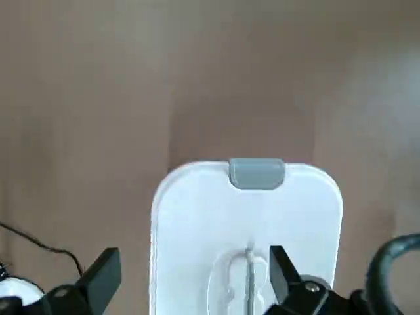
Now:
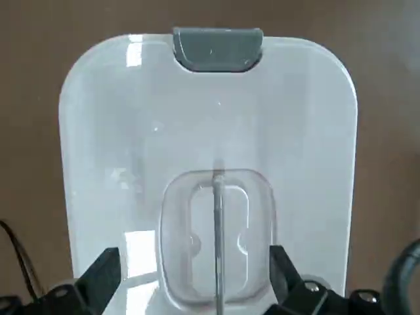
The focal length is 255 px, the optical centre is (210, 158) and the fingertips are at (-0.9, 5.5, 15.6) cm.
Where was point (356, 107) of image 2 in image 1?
[341, 211]
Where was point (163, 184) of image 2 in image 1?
[214, 257]
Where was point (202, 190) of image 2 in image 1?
[238, 260]
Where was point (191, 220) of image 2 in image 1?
[229, 279]
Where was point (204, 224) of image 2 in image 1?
[237, 281]
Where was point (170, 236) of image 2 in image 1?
[214, 289]
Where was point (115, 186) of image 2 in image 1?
[184, 258]
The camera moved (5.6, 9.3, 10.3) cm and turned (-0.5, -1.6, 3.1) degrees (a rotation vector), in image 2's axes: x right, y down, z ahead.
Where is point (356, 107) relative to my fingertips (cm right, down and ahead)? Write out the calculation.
Match in image 1: (341, 211)
Lens distortion: small
Without the rotation = (341, 211) rotated by (0.5, 1.6, -3.1) degrees = (353, 202)
Disparity in y = 202 − 107 = 95 px
Pixels from centre = 202 − 158 = 44 px
Depth = (focal length × move down − pixels from centre × move ahead) ÷ disparity = (255 × 9.3 − 44 × 10.3) ÷ 95 = (2371.5 − 453.2) ÷ 95 = 1918.3 ÷ 95 = 20.2 cm
Right of the camera = (x − centre x) × depth ÷ focal length = (356 − 210) × 20.2 ÷ 255 = 11.6 cm
Down from the camera = (y − centre y) × depth ÷ focal length = (107 − 158) × 20.2 ÷ 255 = -4.0 cm
Offset = (right, down, depth) − fingertips = (11.6, -4.0, 20.2) − (-0.9, 5.5, 15.6) = (12.5, -9.5, 4.6) cm
Between the fingers? no
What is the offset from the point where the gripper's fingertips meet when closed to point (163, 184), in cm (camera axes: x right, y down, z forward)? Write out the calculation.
Match in image 1: (214, 257)
Lens distortion: small
Without the rotation = (214, 257) rotated by (0.5, 1.6, -3.1) degrees = (226, 254)
Disparity in y = 254 − 184 = 70 px
Pixels from centre = 254 − 158 = 96 px
Depth = (focal length × move down − pixels from centre × move ahead) ÷ disparity = (255 × 9.3 − 96 × 10.3) ÷ 70 = (2371.5 − 988.8) ÷ 70 = 1382.7 ÷ 70 = 19.8 cm
Right of the camera = (x − centre x) × depth ÷ focal length = (163 − 210) × 19.8 ÷ 255 = -3.6 cm
Down from the camera = (y − centre y) × depth ÷ focal length = (184 − 158) × 19.8 ÷ 255 = 2.0 cm
Offset = (right, down, depth) − fingertips = (-3.6, 2.0, 19.8) − (-0.9, 5.5, 15.6) = (-2.7, -3.5, 4.2) cm
Between the fingers? no
